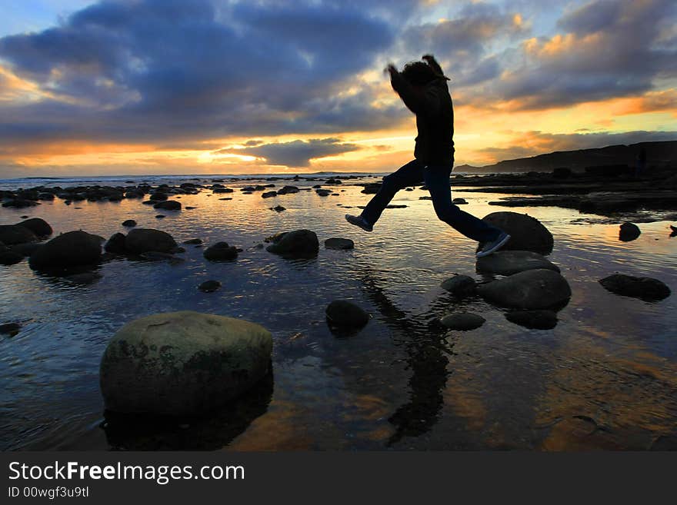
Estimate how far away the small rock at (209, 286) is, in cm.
522.5
